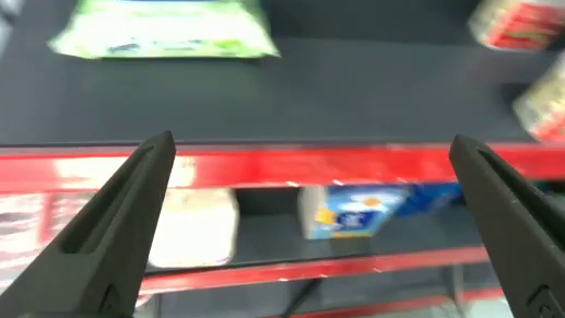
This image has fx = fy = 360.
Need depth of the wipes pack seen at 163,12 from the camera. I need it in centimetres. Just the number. 33.5
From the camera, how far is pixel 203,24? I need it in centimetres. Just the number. 34.0
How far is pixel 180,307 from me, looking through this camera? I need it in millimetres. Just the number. 1041
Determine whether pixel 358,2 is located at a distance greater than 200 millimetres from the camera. Yes.
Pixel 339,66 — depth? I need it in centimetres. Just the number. 39.9
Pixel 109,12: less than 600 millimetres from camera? Yes.
